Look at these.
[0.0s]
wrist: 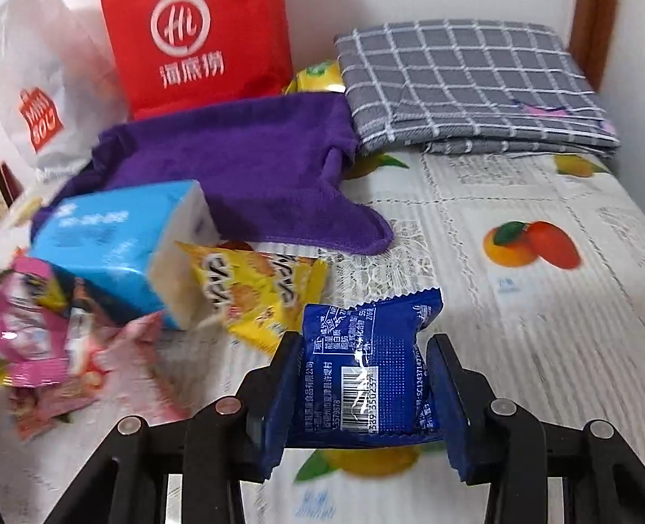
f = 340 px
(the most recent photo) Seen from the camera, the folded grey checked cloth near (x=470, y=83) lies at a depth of 0.33 m.
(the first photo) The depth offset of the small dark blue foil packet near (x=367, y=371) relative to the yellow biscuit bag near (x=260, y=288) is -0.07 m.
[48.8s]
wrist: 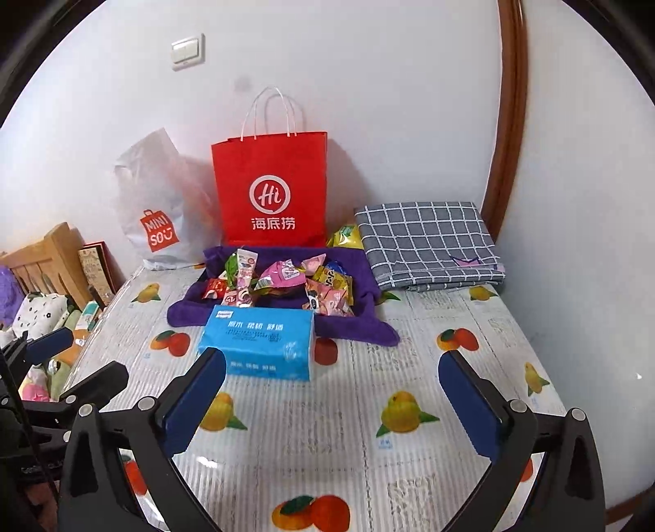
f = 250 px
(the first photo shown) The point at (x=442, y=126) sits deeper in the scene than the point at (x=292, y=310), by 0.11 m.
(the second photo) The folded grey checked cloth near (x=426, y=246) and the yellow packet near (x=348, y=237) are 0.18 m apart.
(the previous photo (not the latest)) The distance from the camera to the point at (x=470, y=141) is 0.28 m.
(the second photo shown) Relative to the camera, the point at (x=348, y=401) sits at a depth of 0.30 m.
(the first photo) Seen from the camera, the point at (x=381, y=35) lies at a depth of 0.38 m.
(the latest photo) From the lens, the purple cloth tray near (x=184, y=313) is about 0.38 m away.
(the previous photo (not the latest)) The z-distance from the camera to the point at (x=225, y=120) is 0.39 m.
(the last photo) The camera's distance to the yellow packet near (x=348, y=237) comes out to 0.56 m.
